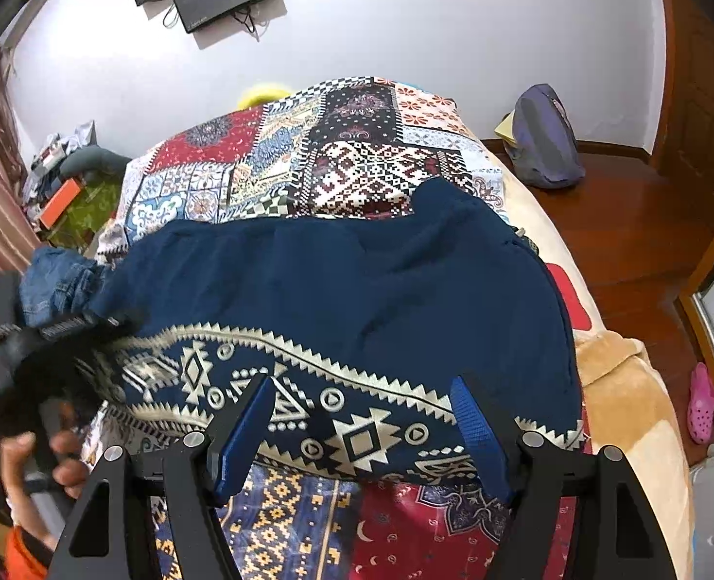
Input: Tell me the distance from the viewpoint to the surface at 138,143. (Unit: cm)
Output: 115
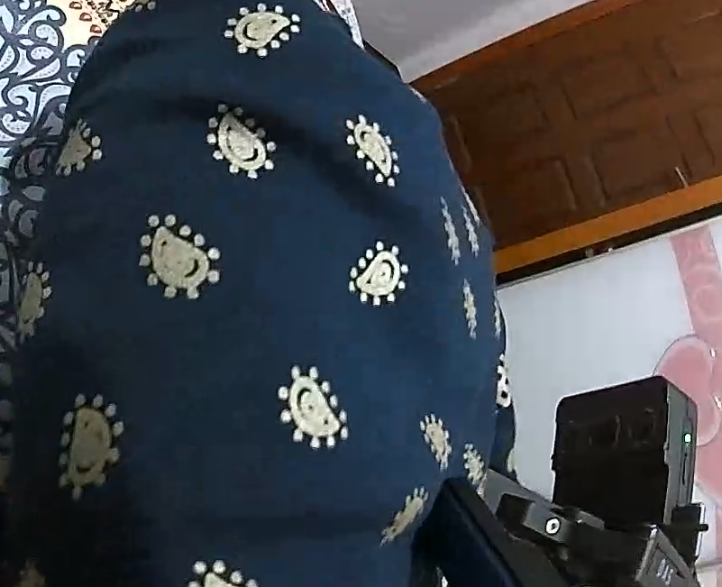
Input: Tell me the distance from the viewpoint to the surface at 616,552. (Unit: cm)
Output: 15
